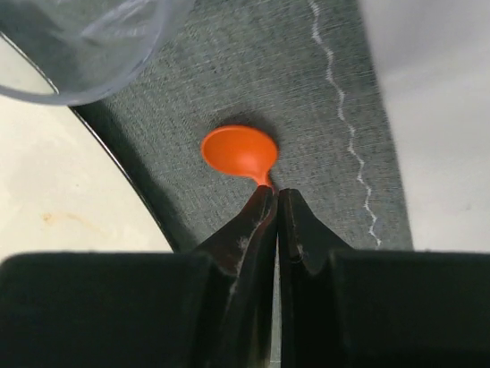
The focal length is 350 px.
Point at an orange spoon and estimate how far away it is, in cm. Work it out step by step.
Position in the image: (237, 150)
Opposite edges: (204, 139), (274, 162)
Apparent span = √((274 − 204)² + (162 − 139)²) = 74 px
Actual span ≈ 4.3 cm
Depth = focal length × actual span / apparent span = 350 × 4.3 / 74 = 20.3 cm
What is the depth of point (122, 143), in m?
0.214
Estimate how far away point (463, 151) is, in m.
0.195
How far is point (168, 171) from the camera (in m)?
0.223
